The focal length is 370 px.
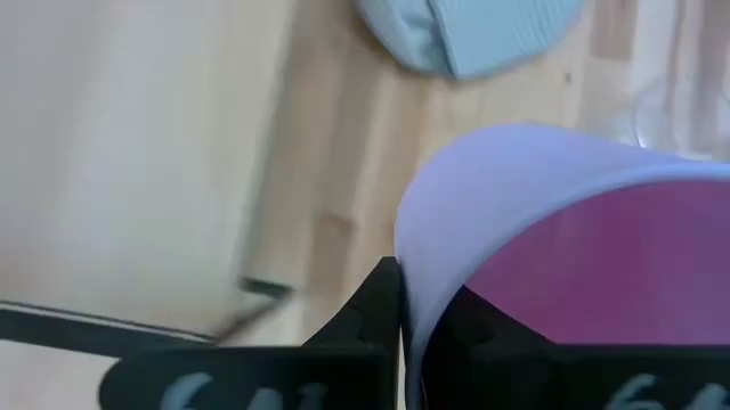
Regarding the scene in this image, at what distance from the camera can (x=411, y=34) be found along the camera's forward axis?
309mm

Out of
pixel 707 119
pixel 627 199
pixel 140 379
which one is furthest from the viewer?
pixel 707 119

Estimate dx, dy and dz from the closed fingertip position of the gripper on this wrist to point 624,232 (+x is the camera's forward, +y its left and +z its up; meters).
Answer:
(0.016, -0.078, 0.011)

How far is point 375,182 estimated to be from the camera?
1.075 feet

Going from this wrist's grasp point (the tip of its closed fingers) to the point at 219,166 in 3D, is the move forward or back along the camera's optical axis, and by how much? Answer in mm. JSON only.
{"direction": "forward", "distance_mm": 68}

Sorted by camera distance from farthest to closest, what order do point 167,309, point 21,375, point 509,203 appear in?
1. point 21,375
2. point 167,309
3. point 509,203

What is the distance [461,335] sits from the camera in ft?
0.20

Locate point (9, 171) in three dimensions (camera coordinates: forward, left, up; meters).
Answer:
(0.177, 0.173, 0.018)

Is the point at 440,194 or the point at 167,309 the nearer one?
the point at 440,194

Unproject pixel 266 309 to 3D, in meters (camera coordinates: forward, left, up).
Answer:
(0.314, 0.087, -0.086)

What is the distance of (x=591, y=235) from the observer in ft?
0.44

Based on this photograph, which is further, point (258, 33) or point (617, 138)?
point (617, 138)

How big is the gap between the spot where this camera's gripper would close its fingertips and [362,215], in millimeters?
216

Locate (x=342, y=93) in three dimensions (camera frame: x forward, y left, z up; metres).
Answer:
(0.336, 0.023, 0.105)

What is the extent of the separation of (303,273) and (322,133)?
125 millimetres

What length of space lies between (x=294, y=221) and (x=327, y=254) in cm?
4.1

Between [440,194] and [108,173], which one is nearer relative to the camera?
[440,194]

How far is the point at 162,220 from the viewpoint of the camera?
0.17 m

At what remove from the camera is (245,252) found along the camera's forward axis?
32.0cm

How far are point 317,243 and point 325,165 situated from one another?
0.226 ft

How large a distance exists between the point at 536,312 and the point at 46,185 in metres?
0.23

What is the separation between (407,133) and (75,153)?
0.785 ft

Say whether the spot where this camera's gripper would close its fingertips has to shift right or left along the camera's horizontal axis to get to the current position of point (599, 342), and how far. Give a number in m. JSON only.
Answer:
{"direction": "right", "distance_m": 0.070}

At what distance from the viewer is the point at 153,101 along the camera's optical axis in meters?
0.18

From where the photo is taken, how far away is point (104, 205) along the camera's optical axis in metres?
0.17

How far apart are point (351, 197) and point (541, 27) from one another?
0.748ft

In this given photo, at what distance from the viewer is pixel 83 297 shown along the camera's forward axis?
17.2 centimetres
